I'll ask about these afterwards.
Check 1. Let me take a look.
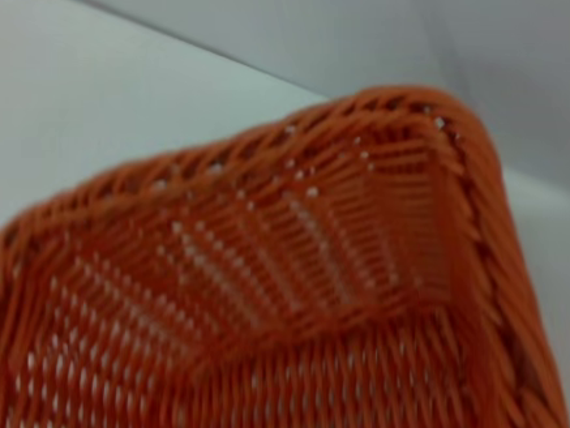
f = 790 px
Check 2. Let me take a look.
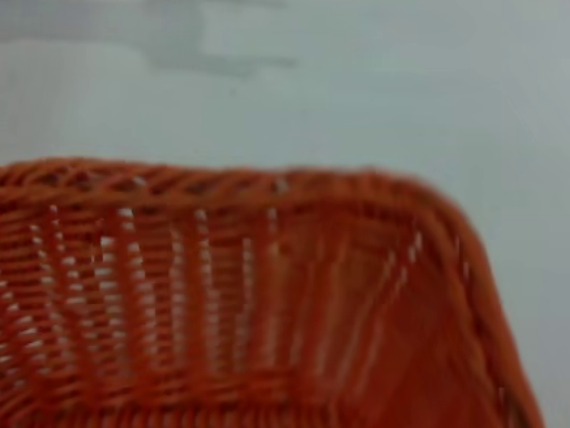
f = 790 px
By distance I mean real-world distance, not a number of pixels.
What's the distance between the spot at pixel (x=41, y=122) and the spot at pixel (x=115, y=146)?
41mm.
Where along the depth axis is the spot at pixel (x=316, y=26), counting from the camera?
512mm.
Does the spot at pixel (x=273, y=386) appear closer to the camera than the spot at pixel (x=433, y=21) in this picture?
Yes.
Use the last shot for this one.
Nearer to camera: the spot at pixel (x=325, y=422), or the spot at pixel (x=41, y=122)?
The spot at pixel (x=325, y=422).
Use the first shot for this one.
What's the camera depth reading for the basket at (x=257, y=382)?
337mm.
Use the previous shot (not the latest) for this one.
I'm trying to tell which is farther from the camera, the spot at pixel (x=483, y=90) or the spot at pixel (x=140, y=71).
The spot at pixel (x=140, y=71).
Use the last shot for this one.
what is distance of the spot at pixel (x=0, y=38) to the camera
463mm.
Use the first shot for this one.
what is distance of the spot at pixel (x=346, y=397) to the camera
317mm.
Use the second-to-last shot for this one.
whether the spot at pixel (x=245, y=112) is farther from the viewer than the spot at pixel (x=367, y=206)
Yes.
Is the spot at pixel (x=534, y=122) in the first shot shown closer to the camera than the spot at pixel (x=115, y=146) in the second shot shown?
Yes.
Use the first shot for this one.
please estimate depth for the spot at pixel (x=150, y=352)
345mm.
